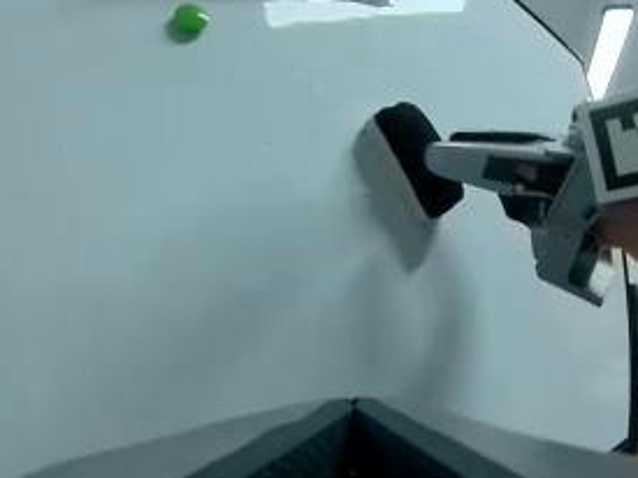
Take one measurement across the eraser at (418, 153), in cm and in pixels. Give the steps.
Actual size ≈ 11.0 cm
Edges: (392, 105), (449, 209)
Apparent size = sqrt((449 - 392)^2 + (209 - 105)^2) = 119 px
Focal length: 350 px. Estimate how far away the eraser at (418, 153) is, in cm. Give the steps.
Distance from the camera = focal length * actual size / apparent size = 350 * 11.0 / 119 = 32.4 cm
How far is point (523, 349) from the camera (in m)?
0.374
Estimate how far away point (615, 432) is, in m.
0.455
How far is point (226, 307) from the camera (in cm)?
23.6
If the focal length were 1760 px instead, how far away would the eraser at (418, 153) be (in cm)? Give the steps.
Distance from the camera = focal length * actual size / apparent size = 1760 * 11.0 / 119 = 162.7 cm
